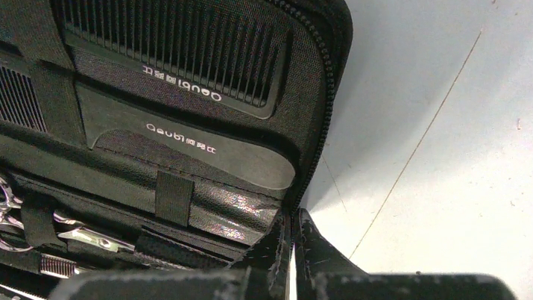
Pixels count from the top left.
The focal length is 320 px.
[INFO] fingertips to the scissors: 16.0 cm
